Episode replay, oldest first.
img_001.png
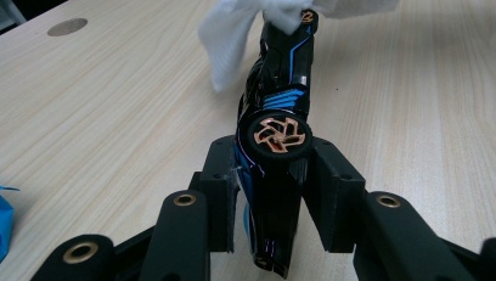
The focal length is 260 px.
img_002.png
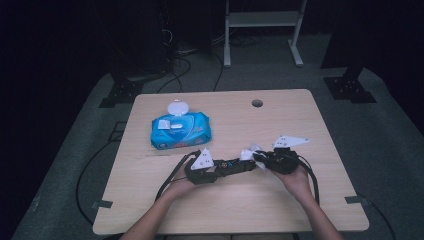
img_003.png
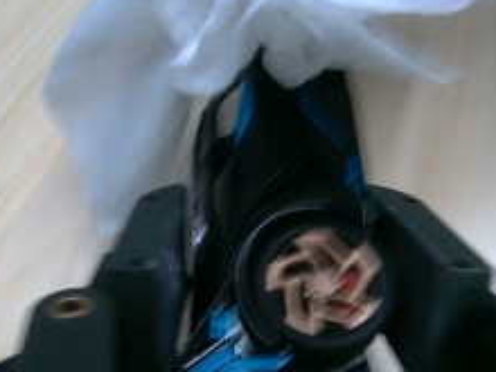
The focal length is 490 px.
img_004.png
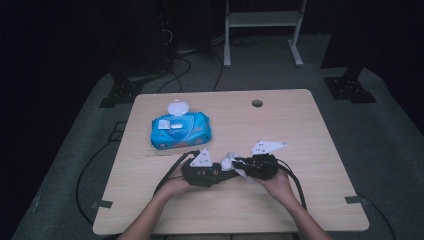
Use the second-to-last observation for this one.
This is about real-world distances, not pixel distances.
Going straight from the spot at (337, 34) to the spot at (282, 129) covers 1.8 cm.
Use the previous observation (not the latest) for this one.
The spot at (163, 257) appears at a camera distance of 7.4 cm.
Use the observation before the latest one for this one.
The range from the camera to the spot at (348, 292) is 7.7 cm.
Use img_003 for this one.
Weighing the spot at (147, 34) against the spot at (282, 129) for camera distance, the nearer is the spot at (282, 129).
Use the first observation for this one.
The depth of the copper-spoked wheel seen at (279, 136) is 8.2 cm.
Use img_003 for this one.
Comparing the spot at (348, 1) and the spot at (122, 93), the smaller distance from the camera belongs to the spot at (348, 1).
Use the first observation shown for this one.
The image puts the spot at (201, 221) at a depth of 6.0 cm.
